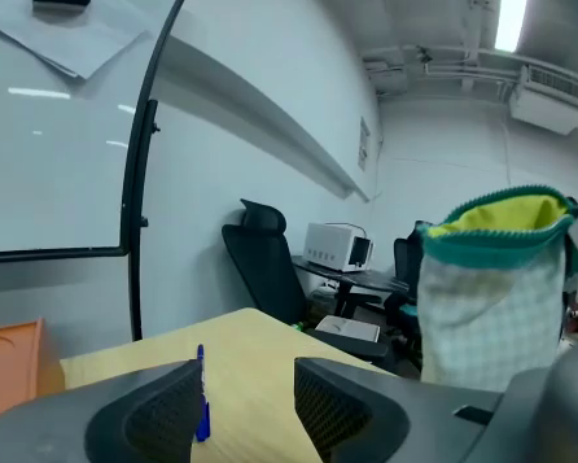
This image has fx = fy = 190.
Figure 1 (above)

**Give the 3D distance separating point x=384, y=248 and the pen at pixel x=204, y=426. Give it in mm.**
2804

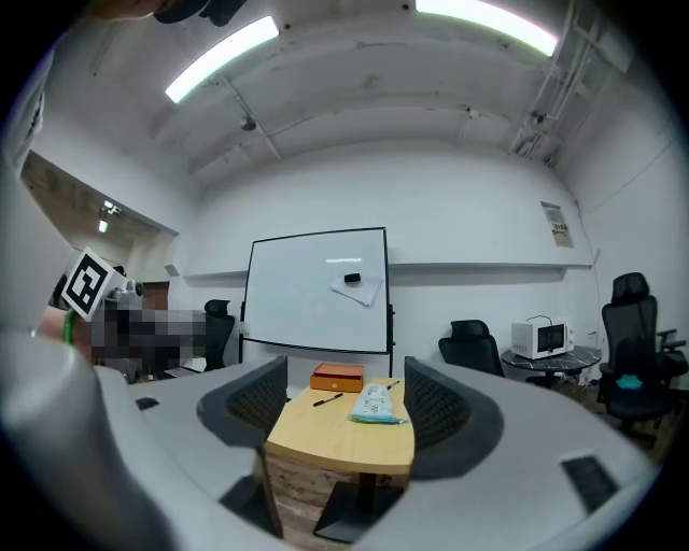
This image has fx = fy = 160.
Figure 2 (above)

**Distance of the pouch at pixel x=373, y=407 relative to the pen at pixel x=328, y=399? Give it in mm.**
205

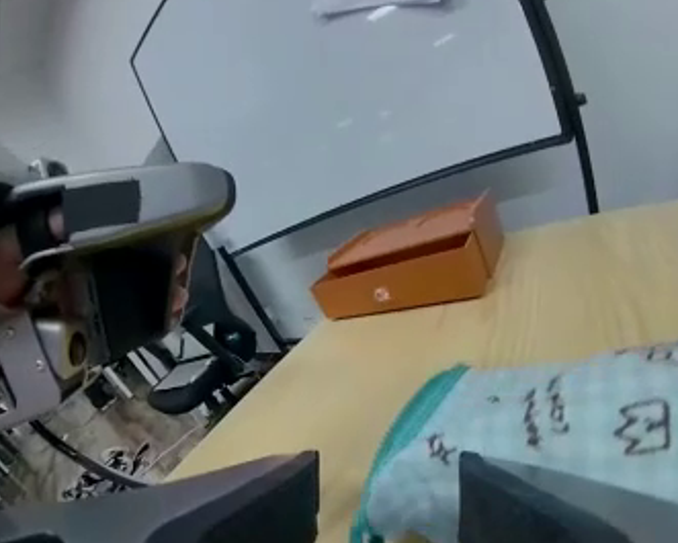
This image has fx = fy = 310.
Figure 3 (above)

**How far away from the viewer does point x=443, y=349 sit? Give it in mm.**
264

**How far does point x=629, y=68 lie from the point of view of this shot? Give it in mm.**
491

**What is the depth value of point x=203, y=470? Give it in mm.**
266

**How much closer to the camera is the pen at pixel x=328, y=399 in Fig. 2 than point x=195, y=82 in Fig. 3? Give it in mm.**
322

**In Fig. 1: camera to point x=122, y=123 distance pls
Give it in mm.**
269

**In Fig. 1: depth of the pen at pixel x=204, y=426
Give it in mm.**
110

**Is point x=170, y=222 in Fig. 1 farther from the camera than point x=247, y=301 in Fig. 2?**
no

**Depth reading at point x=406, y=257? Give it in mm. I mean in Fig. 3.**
399

